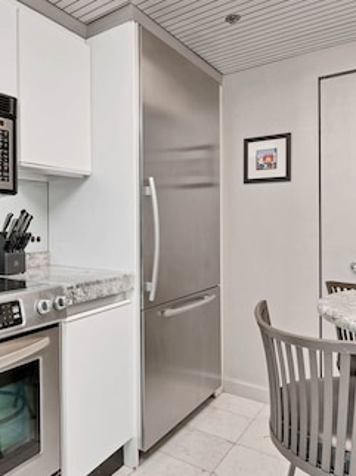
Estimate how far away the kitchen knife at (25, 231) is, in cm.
194.9
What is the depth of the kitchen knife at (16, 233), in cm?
193.5
